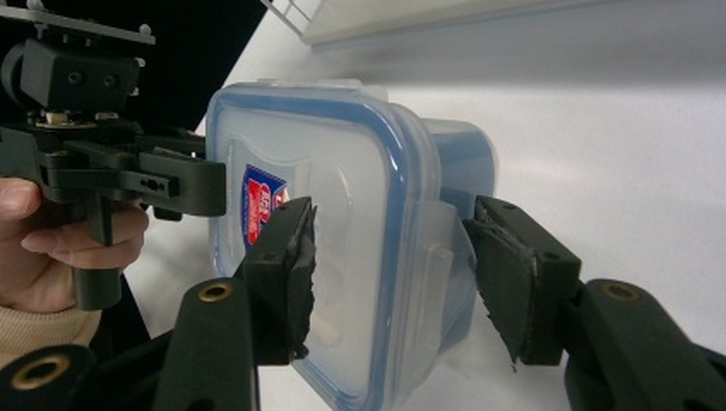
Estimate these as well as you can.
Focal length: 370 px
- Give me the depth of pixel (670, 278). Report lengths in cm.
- Roughly 11.2 cm.
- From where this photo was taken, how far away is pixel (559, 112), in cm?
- Roughly 15.8 cm.
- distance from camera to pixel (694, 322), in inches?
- Roughly 4.1 in.
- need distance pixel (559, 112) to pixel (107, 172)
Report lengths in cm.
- Roughly 19.6 cm.
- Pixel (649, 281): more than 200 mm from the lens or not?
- No.
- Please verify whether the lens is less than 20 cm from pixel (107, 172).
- Yes.
